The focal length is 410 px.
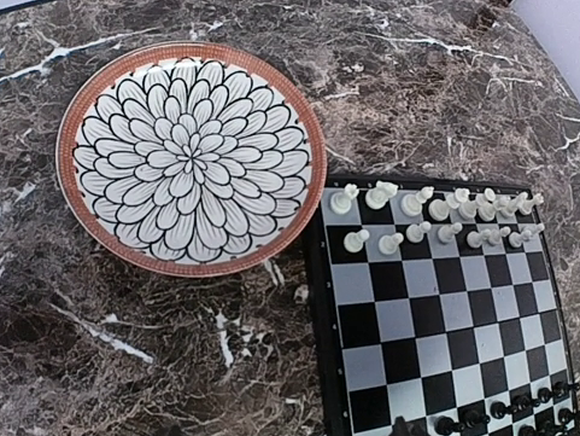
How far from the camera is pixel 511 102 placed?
50.2 centimetres

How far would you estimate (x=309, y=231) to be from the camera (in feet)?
1.05

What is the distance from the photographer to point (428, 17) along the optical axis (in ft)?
1.70

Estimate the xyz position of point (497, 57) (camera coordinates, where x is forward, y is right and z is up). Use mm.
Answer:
(537, 311, 240)

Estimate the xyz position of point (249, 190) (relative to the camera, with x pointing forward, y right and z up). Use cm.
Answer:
(32.5, -3.2, 2.2)

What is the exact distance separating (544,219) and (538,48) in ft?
1.23

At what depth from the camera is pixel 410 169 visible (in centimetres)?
39.4

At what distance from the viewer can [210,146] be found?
12.95 inches

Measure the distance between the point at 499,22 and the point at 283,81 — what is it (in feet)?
1.61

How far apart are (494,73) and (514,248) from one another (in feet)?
0.93

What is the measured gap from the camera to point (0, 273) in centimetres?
25.2

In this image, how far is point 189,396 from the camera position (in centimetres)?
26.2

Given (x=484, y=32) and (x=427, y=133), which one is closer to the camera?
(x=427, y=133)

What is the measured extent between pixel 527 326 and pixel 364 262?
0.19m

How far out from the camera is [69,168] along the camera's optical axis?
0.870 feet

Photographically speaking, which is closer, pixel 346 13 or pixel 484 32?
pixel 346 13

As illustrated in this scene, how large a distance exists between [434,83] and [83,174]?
1.293 ft

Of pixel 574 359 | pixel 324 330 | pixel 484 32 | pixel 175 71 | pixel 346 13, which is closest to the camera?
pixel 324 330

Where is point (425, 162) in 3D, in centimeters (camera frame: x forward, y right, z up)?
(40.3, 13.7, 5.6)

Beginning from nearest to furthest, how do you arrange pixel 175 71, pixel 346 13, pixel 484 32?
pixel 175 71, pixel 346 13, pixel 484 32

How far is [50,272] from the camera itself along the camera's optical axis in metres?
0.27

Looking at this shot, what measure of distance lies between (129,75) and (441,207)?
0.29 m

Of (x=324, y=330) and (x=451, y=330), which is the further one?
(x=451, y=330)
